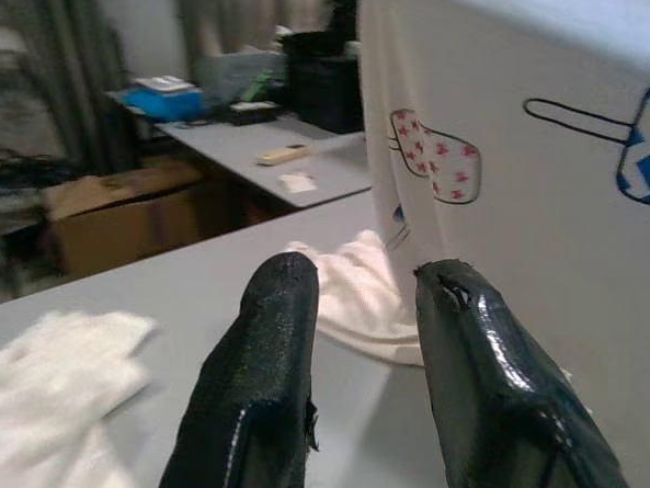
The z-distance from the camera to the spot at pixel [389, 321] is 0.479 m.
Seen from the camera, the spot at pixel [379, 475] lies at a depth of 0.331 m.
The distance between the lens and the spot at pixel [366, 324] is 0.483 m.
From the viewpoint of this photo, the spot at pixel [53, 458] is 0.341 m away.
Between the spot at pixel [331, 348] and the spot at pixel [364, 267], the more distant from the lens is the spot at pixel [364, 267].
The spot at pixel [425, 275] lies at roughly 0.092 m from the camera.
